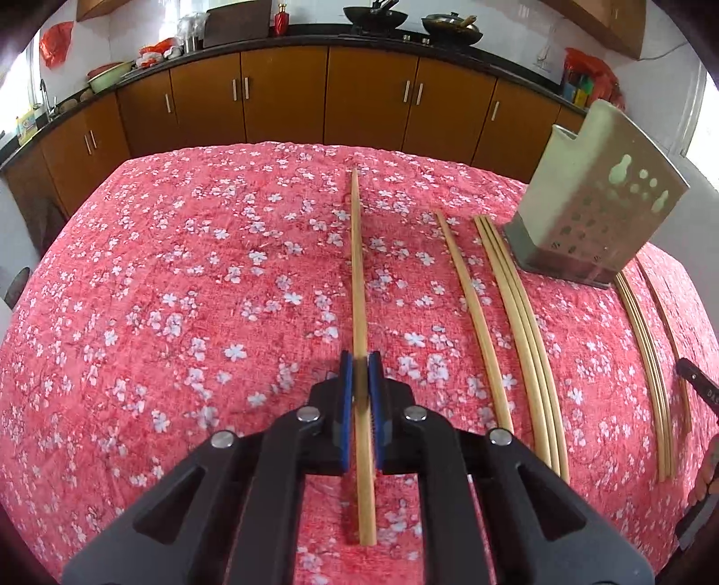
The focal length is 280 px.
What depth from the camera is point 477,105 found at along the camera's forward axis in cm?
97.0

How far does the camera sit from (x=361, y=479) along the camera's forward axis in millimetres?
96

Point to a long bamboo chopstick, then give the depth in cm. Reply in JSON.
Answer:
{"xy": [357, 270], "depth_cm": 16.2}

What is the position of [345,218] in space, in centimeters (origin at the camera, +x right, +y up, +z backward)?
(-0.9, 5.4, -19.6)

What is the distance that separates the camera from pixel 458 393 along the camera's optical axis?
0.125 meters

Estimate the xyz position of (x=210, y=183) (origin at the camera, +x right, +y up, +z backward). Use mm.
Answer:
(-135, 100, -212)

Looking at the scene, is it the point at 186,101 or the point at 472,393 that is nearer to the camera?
the point at 472,393

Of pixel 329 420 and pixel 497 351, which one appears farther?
pixel 497 351

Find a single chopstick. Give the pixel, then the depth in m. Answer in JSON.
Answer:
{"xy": [472, 311], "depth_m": 0.154}

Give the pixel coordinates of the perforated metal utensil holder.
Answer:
[598,212]

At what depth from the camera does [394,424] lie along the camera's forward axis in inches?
2.94

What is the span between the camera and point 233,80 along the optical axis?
0.843 m

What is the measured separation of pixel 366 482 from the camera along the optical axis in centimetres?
9.5

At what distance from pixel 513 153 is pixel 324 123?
973 mm

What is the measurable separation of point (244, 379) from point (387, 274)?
100mm

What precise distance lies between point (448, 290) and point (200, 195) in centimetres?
21.2

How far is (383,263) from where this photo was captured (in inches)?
6.79

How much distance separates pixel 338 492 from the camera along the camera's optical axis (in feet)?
0.304

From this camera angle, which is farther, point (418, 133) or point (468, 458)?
point (418, 133)

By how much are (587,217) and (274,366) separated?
0.718 ft
